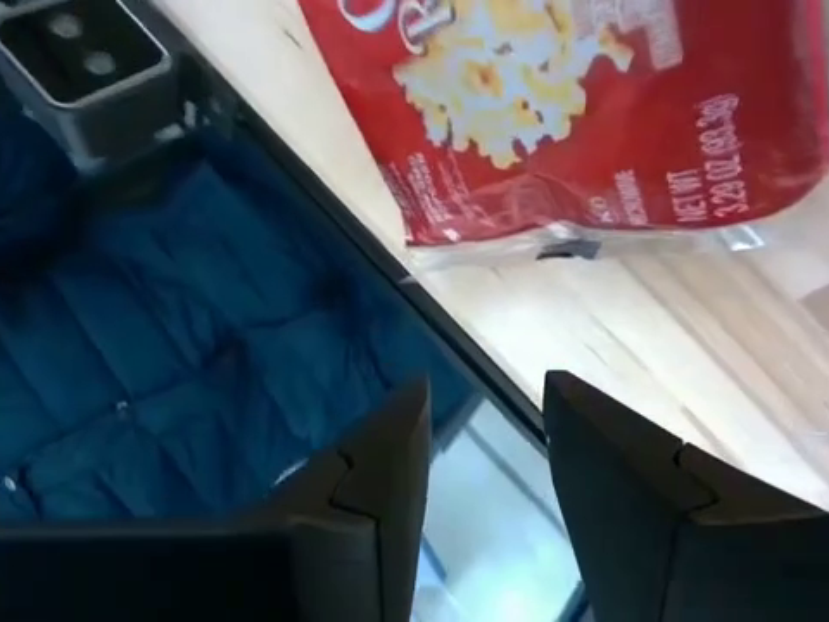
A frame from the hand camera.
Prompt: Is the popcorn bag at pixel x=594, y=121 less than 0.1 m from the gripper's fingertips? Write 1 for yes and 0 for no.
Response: 1

